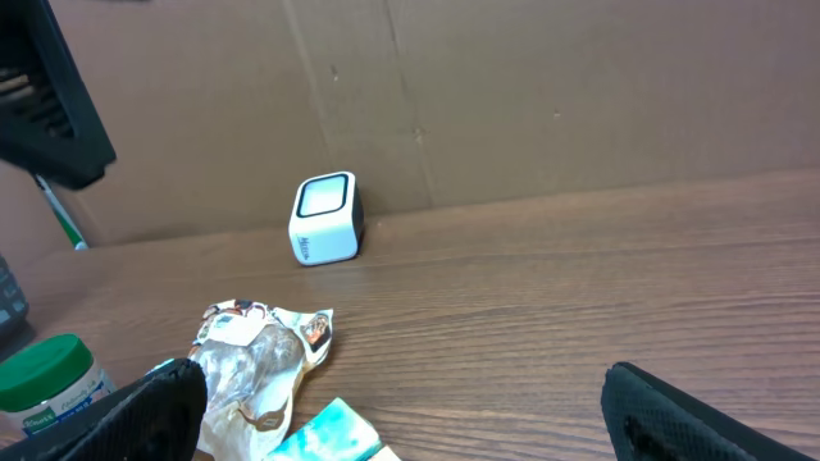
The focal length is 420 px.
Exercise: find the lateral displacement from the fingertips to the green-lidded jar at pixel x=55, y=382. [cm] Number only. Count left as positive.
+28.1
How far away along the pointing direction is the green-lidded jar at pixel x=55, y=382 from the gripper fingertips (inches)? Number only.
6.9
